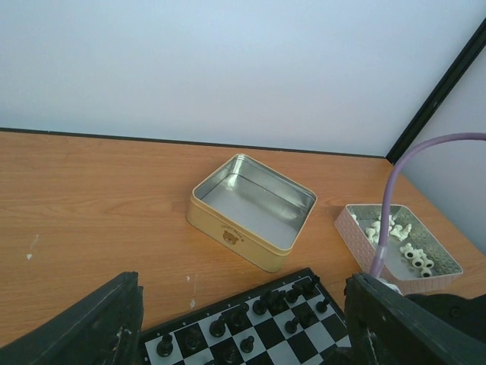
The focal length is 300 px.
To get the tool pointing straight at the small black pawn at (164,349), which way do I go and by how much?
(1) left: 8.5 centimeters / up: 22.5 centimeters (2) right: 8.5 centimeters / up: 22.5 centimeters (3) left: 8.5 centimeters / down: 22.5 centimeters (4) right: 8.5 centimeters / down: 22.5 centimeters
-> (3) left: 8.5 centimeters / down: 22.5 centimeters
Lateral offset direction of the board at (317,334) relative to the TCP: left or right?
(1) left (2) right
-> (2) right
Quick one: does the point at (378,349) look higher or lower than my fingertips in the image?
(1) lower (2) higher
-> (1) lower
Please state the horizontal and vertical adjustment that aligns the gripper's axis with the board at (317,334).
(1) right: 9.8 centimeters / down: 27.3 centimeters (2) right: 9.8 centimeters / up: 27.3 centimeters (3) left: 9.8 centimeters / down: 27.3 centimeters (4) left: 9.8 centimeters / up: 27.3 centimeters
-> (1) right: 9.8 centimeters / down: 27.3 centimeters
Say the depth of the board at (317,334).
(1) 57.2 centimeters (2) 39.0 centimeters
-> (2) 39.0 centimeters
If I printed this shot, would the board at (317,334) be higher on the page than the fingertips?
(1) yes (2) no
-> (2) no
